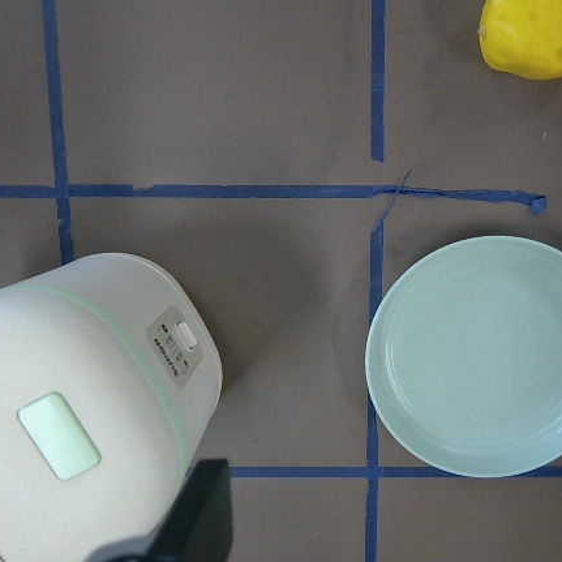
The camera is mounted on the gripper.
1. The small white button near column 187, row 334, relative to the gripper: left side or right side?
left
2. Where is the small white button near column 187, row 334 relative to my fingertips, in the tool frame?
13.5 centimeters left / 2.2 centimeters down / 25.1 centimeters forward
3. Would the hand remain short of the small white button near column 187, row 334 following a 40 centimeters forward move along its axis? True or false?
false
